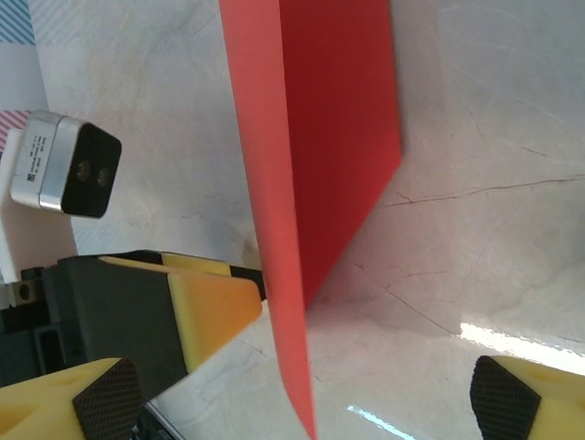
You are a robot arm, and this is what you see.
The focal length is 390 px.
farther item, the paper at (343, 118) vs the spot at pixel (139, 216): The spot at pixel (139, 216).
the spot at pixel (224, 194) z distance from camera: 242 millimeters.
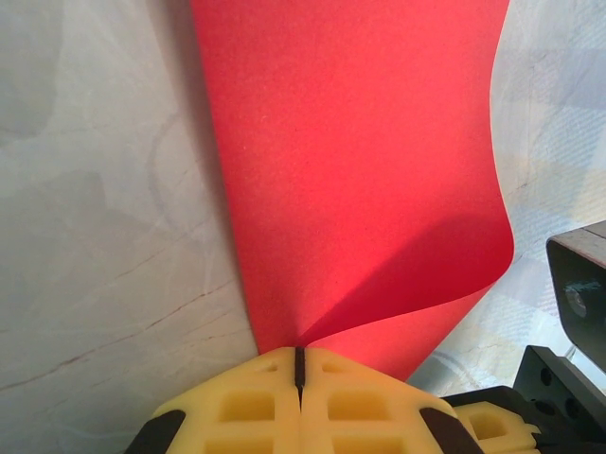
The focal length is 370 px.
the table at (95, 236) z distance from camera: 53 millimeters.
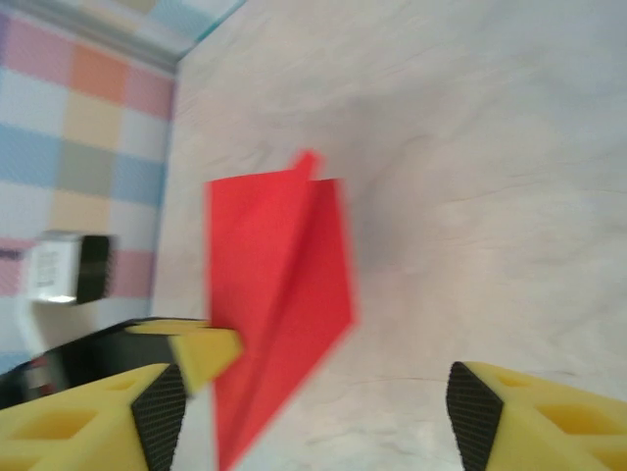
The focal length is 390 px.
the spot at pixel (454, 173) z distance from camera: 273 millimeters.
